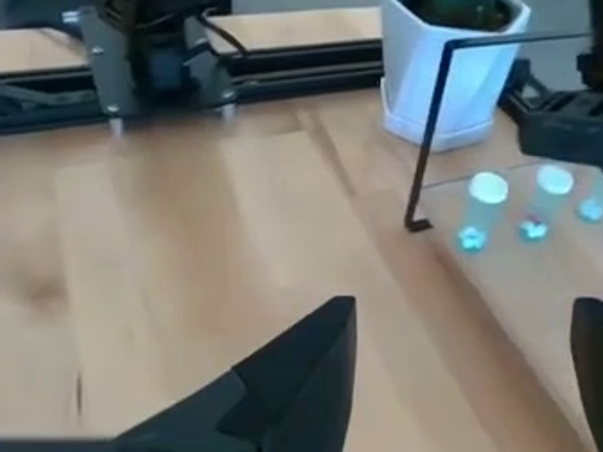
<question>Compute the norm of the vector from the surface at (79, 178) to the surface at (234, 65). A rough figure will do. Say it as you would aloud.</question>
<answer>twenty-two centimetres</answer>
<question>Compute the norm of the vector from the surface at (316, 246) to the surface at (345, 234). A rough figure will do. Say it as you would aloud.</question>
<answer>three centimetres</answer>
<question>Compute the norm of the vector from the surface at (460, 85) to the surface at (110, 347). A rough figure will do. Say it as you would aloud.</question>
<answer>thirty-seven centimetres</answer>
